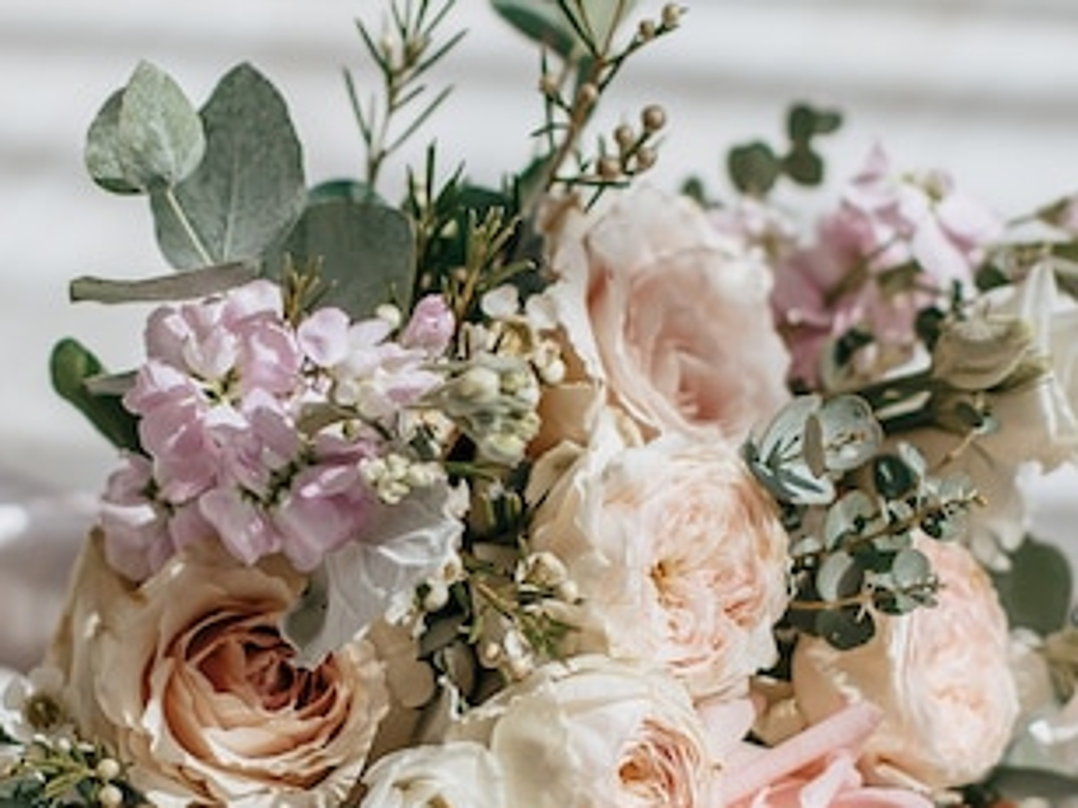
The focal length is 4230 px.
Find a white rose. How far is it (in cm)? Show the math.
Location: (673, 557)
Endpoints: (582, 456), (764, 666)
Apparent span = sqrt((764 - 582)**2 + (666 - 456)**2) = 278 px
Actual span ~ 5.9 cm
Distance = focal length * actual span / apparent span = 4230 * 5.9 / 278 = 89.8 cm
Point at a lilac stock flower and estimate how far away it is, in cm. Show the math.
Location: (264, 428)
Endpoints: (106, 529), (446, 309)
Apparent span = sqrt((446 - 106)**2 + (529 - 309)**2) = 405 px
Actual span ~ 8.4 cm
Distance = focal length * actual span / apparent span = 4230 * 8.4 / 405 = 87.7 cm
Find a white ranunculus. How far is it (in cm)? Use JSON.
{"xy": [603, 767], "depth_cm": 87.8}
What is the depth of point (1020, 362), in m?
0.947
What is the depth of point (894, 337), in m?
1.044
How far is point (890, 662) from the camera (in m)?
0.933
